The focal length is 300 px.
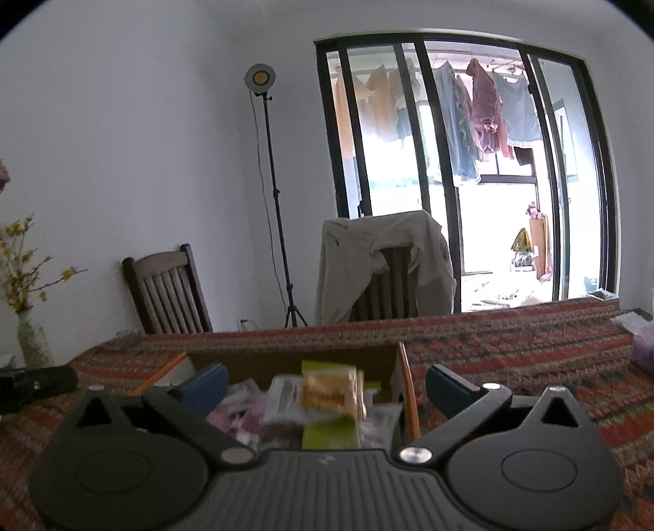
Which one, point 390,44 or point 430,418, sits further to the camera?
point 390,44

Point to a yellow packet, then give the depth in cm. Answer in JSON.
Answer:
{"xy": [333, 389], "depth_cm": 24.3}

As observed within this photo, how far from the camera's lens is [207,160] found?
141.3 cm

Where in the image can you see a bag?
(644, 348)

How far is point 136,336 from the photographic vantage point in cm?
71.3

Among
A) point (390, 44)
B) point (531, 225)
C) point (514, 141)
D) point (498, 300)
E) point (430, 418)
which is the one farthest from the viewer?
point (531, 225)

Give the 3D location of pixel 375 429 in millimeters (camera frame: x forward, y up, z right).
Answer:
(232, -111, 39)

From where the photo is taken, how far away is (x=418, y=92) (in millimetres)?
1741

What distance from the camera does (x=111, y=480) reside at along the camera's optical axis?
0.128 feet

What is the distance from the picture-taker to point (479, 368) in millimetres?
410

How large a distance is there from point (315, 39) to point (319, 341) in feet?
7.201

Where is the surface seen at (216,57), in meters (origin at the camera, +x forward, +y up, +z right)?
(1.398, 1.517, -0.714)

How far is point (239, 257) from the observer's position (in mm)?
1757

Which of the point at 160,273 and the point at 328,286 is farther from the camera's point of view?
the point at 328,286

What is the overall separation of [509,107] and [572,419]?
324.1 cm

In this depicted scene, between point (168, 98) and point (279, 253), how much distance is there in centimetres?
114.4

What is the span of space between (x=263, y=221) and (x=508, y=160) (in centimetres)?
308.8

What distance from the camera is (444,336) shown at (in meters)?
0.543

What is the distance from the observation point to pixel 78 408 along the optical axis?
0.060 meters
